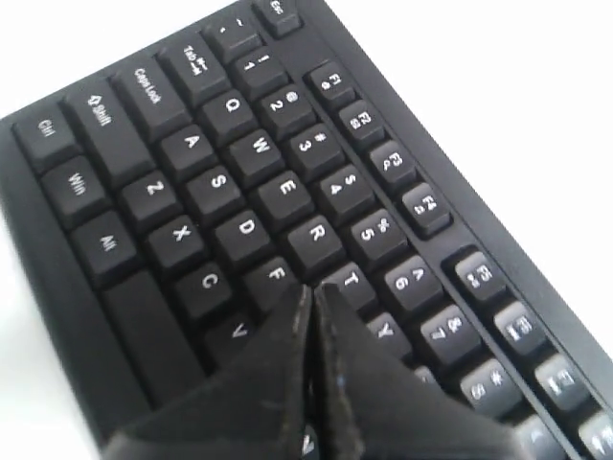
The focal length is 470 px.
lateral correction for the keyboard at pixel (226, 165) - Left.
gripper advance to level with the keyboard - 5.6 cm.
Tool tip up/down in camera frame to the keyboard - Up.
